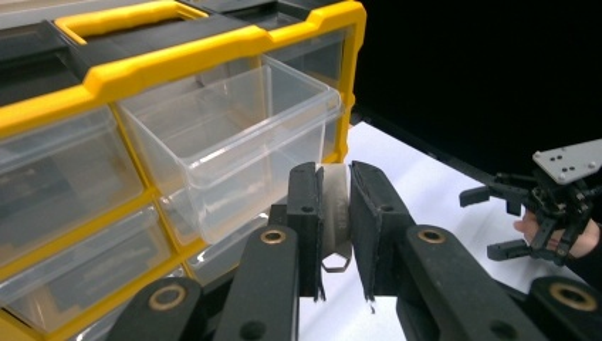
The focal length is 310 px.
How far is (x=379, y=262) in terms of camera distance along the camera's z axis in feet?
0.258

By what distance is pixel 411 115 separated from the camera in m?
1.328

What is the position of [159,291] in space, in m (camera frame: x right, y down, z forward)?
(-0.027, 0.023, 0.058)

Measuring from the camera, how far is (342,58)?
34.7 centimetres

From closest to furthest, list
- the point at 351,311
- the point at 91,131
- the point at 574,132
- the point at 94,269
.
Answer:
the point at 91,131 → the point at 94,269 → the point at 351,311 → the point at 574,132

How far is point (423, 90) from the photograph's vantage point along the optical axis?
1201mm

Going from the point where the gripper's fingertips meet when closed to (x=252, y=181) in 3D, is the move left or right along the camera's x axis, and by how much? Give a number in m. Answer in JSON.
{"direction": "left", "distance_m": 0.043}

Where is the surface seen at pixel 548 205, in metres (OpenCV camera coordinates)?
(0.297, 0.041, 0.366)

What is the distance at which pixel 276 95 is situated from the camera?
266mm

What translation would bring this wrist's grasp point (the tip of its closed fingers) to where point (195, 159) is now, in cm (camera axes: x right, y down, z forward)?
(-6.4, -1.3, 4.4)

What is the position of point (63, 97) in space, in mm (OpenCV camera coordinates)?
(-138, -43, 178)

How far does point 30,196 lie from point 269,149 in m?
0.154

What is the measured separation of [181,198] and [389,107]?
131.0 centimetres

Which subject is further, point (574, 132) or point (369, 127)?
point (574, 132)

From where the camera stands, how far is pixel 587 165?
1.102 ft

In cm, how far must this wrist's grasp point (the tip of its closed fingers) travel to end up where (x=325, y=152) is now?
31.3

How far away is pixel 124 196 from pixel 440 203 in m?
0.482

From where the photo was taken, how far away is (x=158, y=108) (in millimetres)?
205

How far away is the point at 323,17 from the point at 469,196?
318 millimetres

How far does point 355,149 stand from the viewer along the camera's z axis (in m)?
0.637

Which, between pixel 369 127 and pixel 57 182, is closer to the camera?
pixel 57 182

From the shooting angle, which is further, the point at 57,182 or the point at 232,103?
the point at 232,103

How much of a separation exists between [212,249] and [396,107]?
3.922 feet

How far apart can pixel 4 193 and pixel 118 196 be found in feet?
0.207

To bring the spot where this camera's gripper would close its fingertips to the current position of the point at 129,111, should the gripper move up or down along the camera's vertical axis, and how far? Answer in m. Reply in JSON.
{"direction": "up", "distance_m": 0.047}

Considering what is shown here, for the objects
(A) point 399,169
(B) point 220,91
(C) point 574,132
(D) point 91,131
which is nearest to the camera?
(D) point 91,131

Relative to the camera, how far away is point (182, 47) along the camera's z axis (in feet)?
0.707
